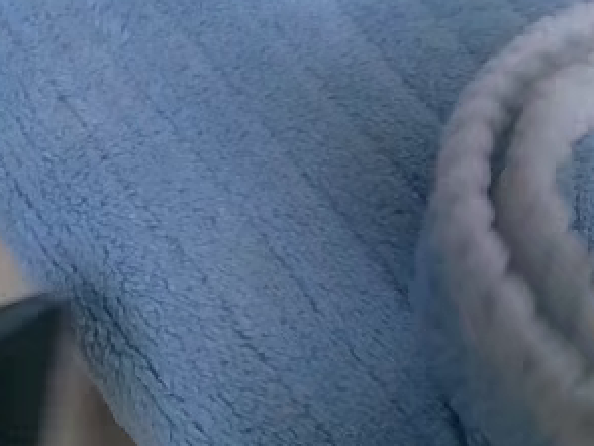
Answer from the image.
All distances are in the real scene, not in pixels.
The straight-line distance between pixel x=79, y=325 and pixel x=586, y=424 is 6.1 cm.
Taking depth into account, pixel x=291, y=390 and pixel x=91, y=356 are 2.7 cm apart.
Pixel x=132, y=321 sits 10.1 cm from the camera.
The distance between the lens and pixel x=586, y=424 is 7.4 cm.
